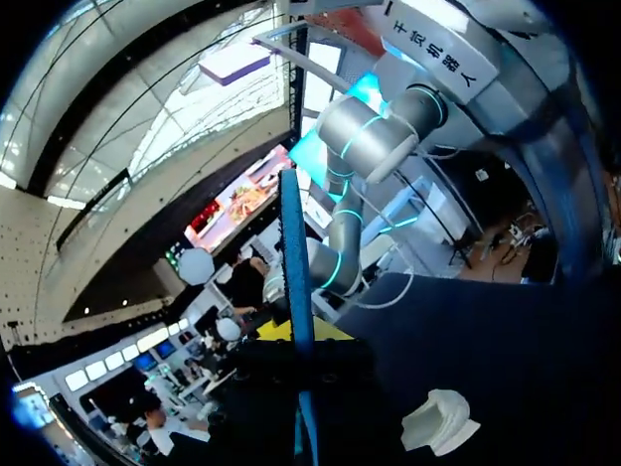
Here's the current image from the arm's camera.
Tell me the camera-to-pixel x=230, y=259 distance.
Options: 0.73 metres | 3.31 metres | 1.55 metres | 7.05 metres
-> 7.05 metres
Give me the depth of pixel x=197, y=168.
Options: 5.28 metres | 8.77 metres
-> 5.28 metres
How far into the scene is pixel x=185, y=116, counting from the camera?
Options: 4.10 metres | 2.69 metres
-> 4.10 metres
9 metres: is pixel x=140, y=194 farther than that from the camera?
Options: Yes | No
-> No
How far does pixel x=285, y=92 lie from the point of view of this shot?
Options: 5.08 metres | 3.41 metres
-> 5.08 metres
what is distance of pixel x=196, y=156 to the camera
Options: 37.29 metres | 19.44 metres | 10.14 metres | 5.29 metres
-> 5.29 metres
